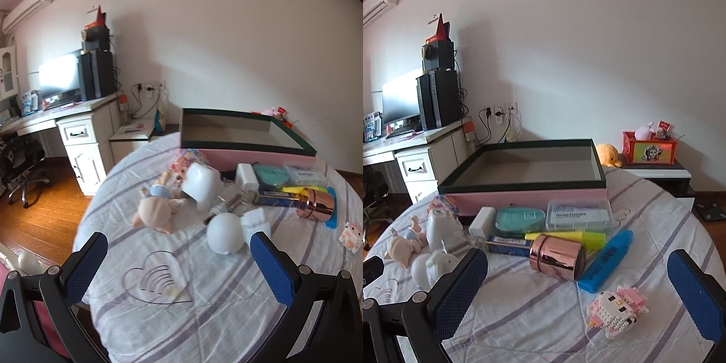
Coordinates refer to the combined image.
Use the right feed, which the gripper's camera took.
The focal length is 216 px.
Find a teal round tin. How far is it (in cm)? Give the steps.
Pixel: (519, 220)
Opposite edges: (495, 222), (545, 222)
Span in pixels = 545 - 495 = 50 px
True span ≈ 6.9 cm
Distance = focal length · true span / span in pixels = 216 · 6.9 / 50 = 29.8 cm
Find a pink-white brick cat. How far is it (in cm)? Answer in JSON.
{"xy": [615, 309], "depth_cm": 16.5}
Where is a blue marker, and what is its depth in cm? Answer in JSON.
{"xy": [606, 265], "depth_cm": 22.8}
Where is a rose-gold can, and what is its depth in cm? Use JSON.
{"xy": [557, 260], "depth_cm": 21.3}
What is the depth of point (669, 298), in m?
0.191
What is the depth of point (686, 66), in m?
1.198
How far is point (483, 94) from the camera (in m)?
1.324
